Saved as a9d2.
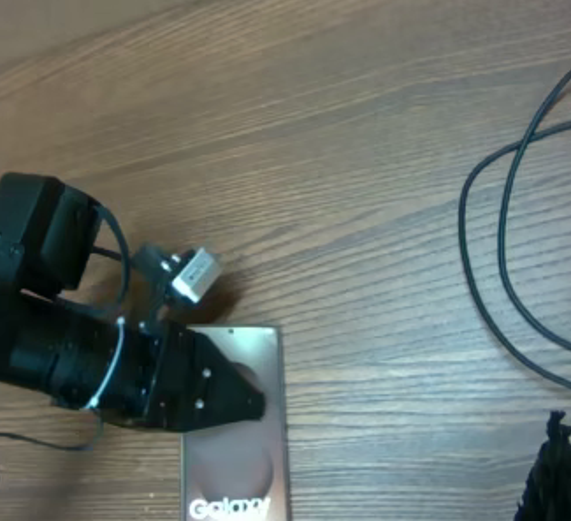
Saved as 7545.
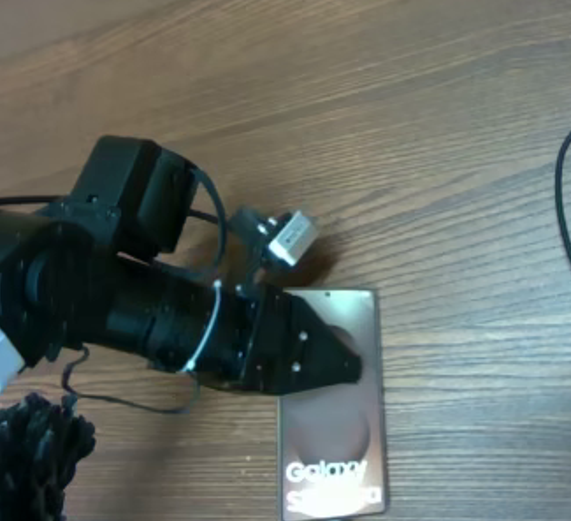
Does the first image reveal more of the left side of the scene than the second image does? no
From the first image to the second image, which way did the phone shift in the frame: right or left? right
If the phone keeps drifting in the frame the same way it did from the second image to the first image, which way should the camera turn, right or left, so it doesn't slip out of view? left
